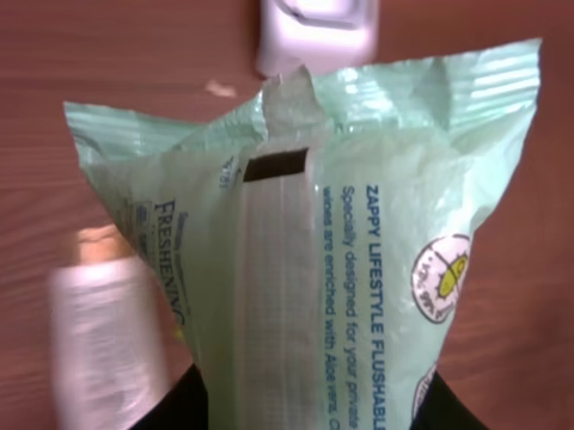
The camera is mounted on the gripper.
Input: How far away from the viewer does the surface at (218, 268) sit? Reply in plain English.
Output: Seen from the camera, the surface at (218, 268) lies at a depth of 6.4 cm.
Input: Determine whether the surface at (172, 200) or the surface at (129, 405) is closer to the camera. Reply in plain English.
Output: From the camera's viewpoint, the closer of the surface at (172, 200) and the surface at (129, 405) is the surface at (172, 200).
Input: Estimate the distance that separates the surface at (129, 405) and the surface at (560, 133). Reply in plain English.
Output: distance from the surface at (129, 405) to the surface at (560, 133) is roughly 54.9 cm
Input: How far away from the viewer does the surface at (98, 382) sit? Reply in plain English.
Output: The depth at the surface at (98, 382) is 30.4 cm.
Input: What's the depth of the surface at (560, 133) in this frame? Reply in plain English.
Output: The surface at (560, 133) appears at a camera distance of 46.4 cm.
Input: depth of the surface at (171, 364)
Reply in plain English.
Output: The estimated depth of the surface at (171, 364) from the camera is 31.9 cm.
Input: Next, the distance between the surface at (98, 382) and the surface at (16, 219). Reply in plain English.
Output: The surface at (98, 382) and the surface at (16, 219) are 14.1 cm apart.
